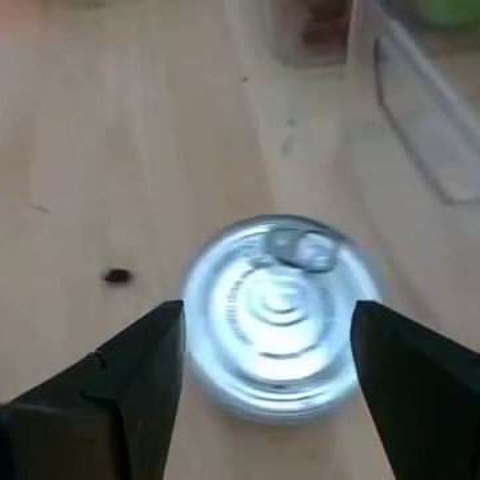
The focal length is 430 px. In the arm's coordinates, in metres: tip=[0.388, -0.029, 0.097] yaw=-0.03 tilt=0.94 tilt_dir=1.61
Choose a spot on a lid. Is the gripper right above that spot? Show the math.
Lid: pixel (283, 314)
Going straight down, the gripper lands at: (267, 376)
Error right in the image ≈ 0.007 m
Error up in the image ≈ 0.024 m
Image right, in the arm's axes = (cos(yaw), sin(yaw)) = (cos(-0.03), sin(-0.03)) = (1.000, -0.030)
Image up, in the arm's axes = (-sin(yaw), cos(yaw)) = (0.030, 1.000)
Move = error right × image right + error up × image up = 0.007 × (1.000, -0.030) + 0.024 × (0.030, 1.000) = (0.008, 0.024) m
New position = tip + move = (0.388, -0.029) + (0.008, 0.024) = (0.396, -0.005) m
Distance to move = √(0.008² + 0.024²) = 0.025 m
Lined up (within 0.02 m)? 0.025 ≥ 0.02, so no
